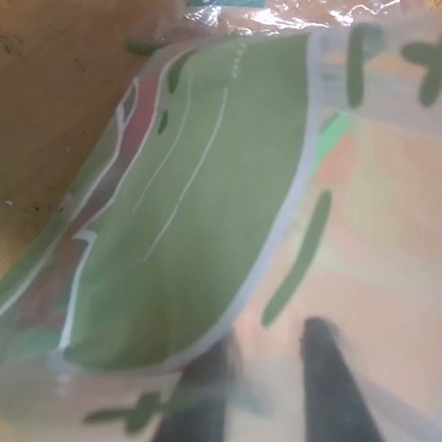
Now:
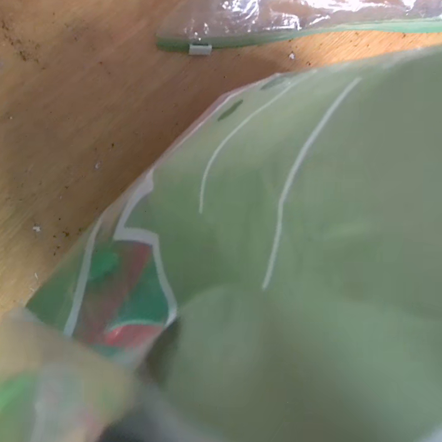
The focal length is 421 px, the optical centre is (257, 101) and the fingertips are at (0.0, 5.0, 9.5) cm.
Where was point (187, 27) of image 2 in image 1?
[155, 33]
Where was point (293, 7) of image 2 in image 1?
[247, 22]
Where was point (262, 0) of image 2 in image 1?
[221, 15]
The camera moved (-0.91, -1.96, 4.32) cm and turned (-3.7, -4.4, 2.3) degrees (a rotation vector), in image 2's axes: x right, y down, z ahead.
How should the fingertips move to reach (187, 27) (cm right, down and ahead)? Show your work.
Same point in image 1: (155, 33)
Lens distortion: small
Corrected for the turn = (155, 33) rotated by (3.7, 4.4, -2.3) degrees = (184, 10)
Parallax in y = 10 − 27 = -17 px
Pixels from centre = 10 − 101 = -91 px
Depth = (focal length × move down − pixels from centre × move ahead) / parallax = (421 × (-1.96) − (-91) × 4.32) / (-17) = (-825.16 − (-393.12)) / (-17) = -432.04 / (-17) = 25.4 cm
Right of the camera ≈ -4.2 cm
Down from the camera ≈ -4.2 cm
From the fingertips = (right, down, depth) − fingertips = (-4.2, -4.2, 25.4) − (0.0, 5.0, 9.5) = (-4.2, -9.2, 15.9) cm
Would closing now pinch that exact spot? no
